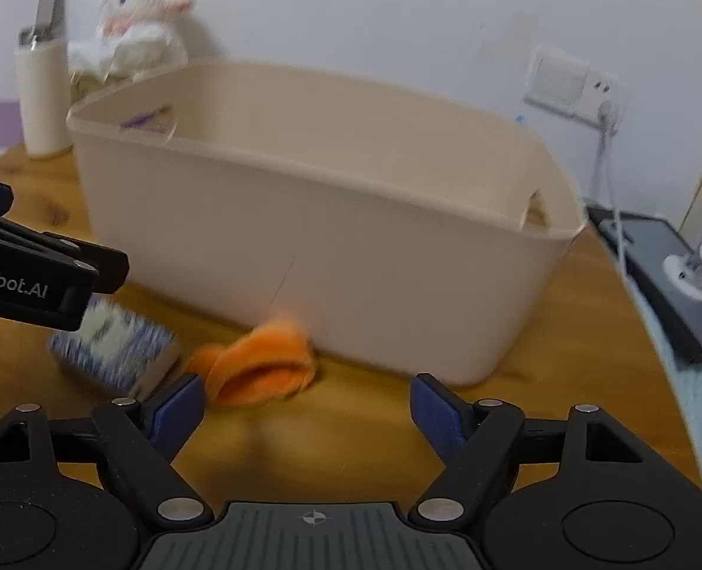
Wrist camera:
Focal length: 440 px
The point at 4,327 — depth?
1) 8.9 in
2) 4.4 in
1
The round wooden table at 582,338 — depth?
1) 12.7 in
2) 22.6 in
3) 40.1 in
1
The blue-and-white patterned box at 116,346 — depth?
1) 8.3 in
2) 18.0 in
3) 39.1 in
1
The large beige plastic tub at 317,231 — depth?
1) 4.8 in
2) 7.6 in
2
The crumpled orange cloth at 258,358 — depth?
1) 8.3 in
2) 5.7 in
1
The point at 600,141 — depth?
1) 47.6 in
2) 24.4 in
2
